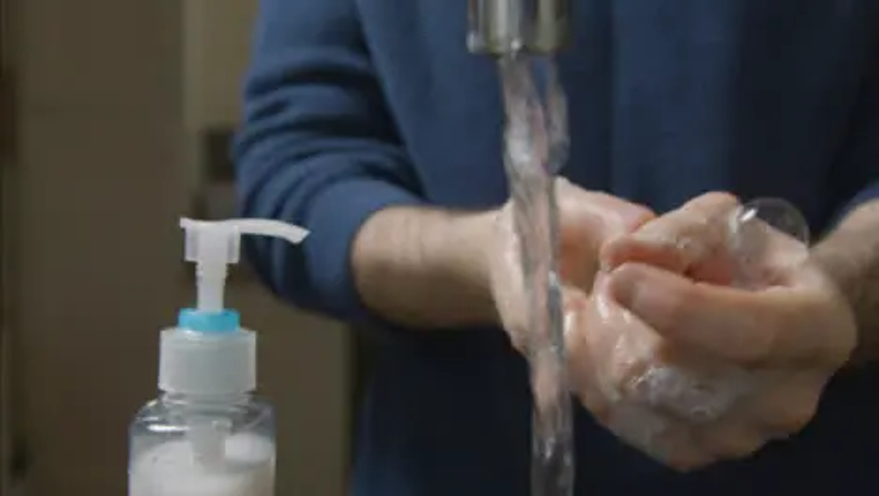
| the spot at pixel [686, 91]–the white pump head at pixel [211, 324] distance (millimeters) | 233 |
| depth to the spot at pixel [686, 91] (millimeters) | 993 |
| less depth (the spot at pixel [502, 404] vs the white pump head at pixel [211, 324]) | white pump head at pixel [211, 324] |
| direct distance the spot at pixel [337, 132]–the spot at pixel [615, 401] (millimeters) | 229 |
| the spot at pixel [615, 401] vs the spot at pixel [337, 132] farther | spot at pixel [337, 132] |
